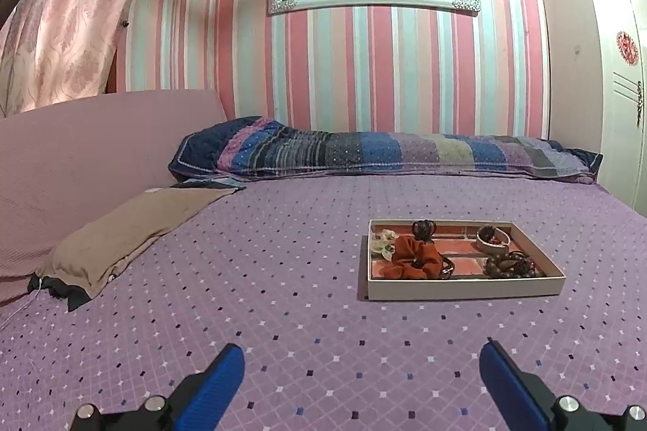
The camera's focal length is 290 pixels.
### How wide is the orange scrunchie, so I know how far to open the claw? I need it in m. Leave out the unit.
0.080

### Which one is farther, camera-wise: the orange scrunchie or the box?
box

